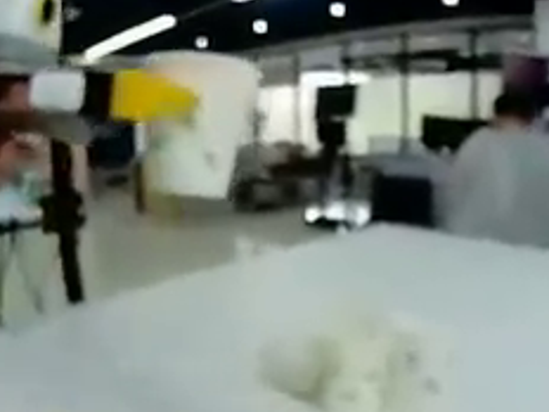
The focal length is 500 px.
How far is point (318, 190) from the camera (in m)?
5.978
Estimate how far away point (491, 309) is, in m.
0.684
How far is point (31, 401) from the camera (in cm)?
44.2
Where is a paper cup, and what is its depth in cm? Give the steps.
Location: (192, 150)
Edges: (199, 197), (204, 53)
Span in pixels = √((204 − 199)² + (197 − 53)²) = 144 px
Physical span ≈ 8.5 cm
Distance = focal length × physical span ÷ span in pixels = 500 × 8.5 ÷ 144 = 29.5 cm
